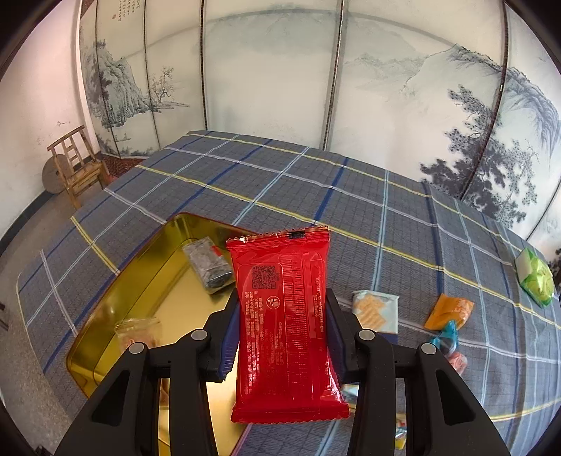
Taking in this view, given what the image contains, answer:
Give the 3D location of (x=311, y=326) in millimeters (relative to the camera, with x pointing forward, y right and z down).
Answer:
(96, 14, 42)

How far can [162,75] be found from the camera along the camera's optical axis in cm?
69.9

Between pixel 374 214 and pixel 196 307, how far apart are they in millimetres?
307

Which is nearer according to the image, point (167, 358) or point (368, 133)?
point (167, 358)

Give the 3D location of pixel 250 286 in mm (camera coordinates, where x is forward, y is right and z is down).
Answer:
(106, -16, 24)

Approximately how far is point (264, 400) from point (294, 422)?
0.019 metres

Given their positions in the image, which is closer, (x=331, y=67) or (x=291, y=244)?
(x=291, y=244)

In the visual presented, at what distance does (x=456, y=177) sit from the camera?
1.626 ft

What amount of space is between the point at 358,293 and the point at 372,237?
0.383 feet

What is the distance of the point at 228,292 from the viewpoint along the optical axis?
0.764 ft

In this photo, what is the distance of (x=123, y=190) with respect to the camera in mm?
367

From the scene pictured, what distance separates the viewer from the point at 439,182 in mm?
539

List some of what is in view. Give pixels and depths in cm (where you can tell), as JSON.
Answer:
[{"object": "clear orange packet", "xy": [139, 333]}, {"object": "wooden chair", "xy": [75, 168]}, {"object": "painted folding screen", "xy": [281, 88], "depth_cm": 57.2}, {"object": "blue sweet", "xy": [445, 337], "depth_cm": 17.0}, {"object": "green packet", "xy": [536, 277]}, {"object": "red foil snack packet", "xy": [286, 326], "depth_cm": 9.6}]

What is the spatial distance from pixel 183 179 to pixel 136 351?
0.398 metres

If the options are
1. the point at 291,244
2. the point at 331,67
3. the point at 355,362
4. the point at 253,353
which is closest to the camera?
the point at 355,362

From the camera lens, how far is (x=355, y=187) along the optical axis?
40.2cm

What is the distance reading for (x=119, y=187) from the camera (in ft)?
1.237

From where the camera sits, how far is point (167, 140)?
0.986m
